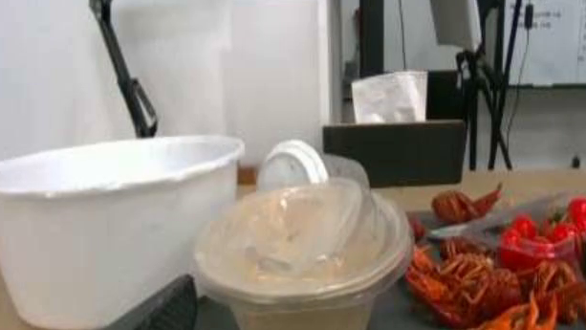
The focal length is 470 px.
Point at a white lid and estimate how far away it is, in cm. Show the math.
Location: (292, 163)
Edge pixels: (260, 167), (322, 159)
Size in pixels = sqrt((322 - 260)^2 + (167 - 159)^2) = 63 px
Real size ≈ 6.6 cm
Depth = focal length * real size / size in pixels = 470 * 6.6 / 63 = 49.2 cm
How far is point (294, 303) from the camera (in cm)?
23.4
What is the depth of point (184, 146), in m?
0.515
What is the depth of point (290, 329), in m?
0.265
